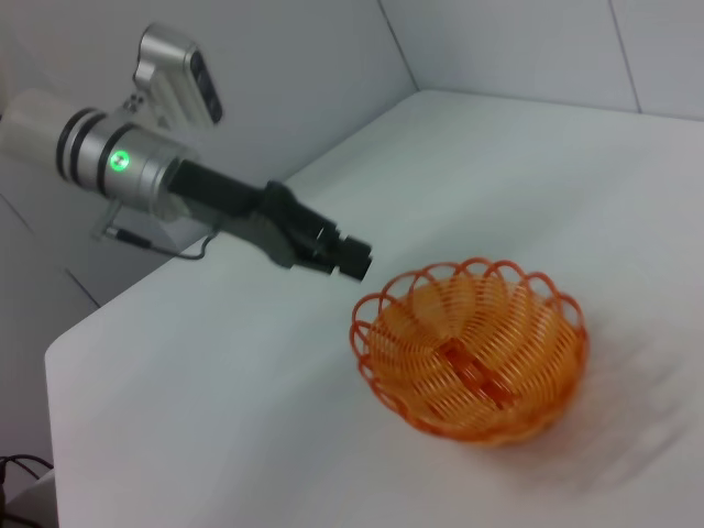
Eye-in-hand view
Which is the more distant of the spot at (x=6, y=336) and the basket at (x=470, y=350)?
The spot at (x=6, y=336) is further away.
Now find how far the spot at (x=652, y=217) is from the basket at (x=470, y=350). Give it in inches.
6.7 in
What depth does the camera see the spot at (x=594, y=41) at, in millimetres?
Close to 594 mm.
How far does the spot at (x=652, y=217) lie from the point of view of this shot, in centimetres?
Somewhere near 47.7 cm.
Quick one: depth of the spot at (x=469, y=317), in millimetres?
Roughly 448 mm from the viewpoint.
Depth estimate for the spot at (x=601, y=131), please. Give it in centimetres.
The depth is 60.7 cm.
